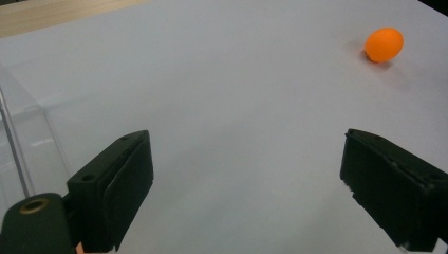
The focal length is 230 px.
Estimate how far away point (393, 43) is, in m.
0.27
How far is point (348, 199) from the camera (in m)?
0.20
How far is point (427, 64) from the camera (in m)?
0.31
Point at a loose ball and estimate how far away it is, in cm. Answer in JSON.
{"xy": [384, 44], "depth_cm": 27.0}
